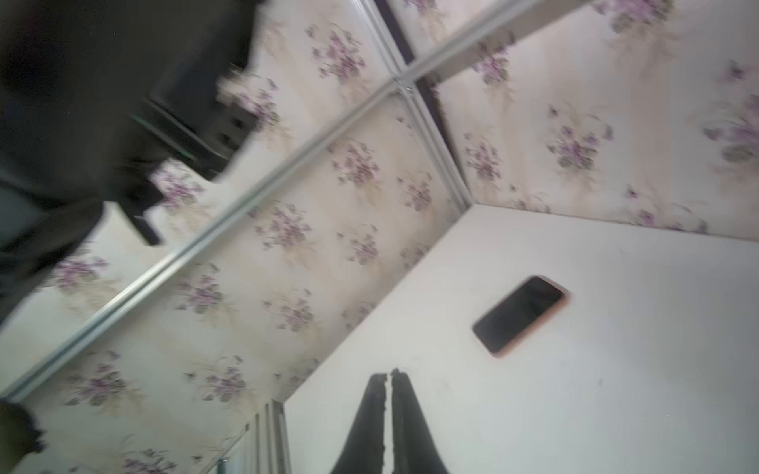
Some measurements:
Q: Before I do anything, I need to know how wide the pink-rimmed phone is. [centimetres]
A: I'd estimate 6.7 cm.
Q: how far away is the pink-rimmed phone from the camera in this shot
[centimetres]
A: Roughly 44.5 cm.
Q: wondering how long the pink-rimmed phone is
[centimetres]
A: I make the pink-rimmed phone about 15.6 cm.
